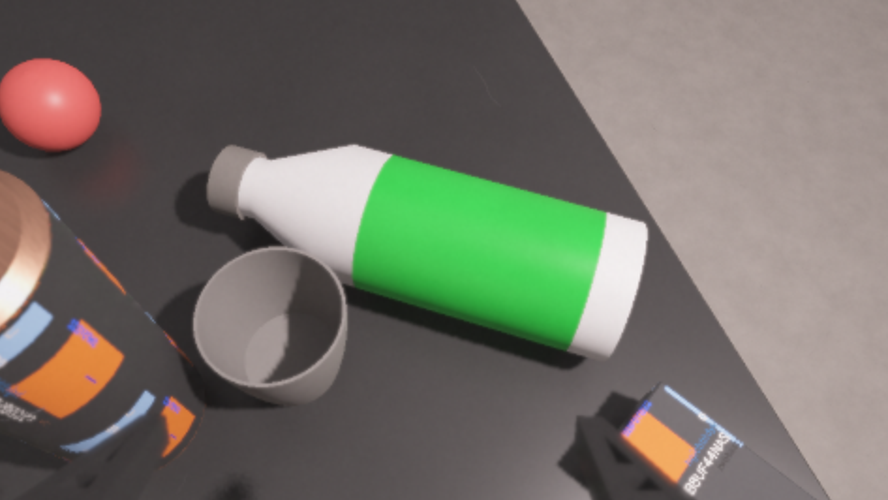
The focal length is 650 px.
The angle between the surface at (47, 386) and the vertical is 0 degrees.
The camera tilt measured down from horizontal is 61 degrees.
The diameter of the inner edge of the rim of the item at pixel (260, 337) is 0.051 m.
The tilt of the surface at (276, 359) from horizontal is 0 degrees.
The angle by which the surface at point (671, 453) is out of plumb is 90 degrees.
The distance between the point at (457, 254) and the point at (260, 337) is 0.093 m.
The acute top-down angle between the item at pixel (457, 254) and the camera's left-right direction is 17 degrees.
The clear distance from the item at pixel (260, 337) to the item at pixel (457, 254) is 0.006 m.
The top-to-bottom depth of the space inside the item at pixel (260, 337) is 0.044 m.
